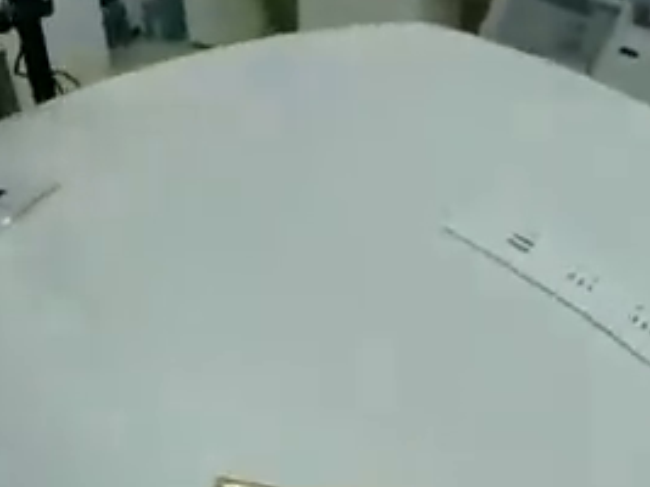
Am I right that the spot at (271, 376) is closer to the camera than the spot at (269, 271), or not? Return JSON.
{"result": true}
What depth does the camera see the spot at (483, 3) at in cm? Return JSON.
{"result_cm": 222.8}
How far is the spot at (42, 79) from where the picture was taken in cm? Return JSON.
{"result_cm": 64.6}
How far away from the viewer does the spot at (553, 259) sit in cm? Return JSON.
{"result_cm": 28.0}
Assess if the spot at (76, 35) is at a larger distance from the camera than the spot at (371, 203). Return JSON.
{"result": true}
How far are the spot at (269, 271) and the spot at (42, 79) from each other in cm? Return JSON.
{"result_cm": 60.7}
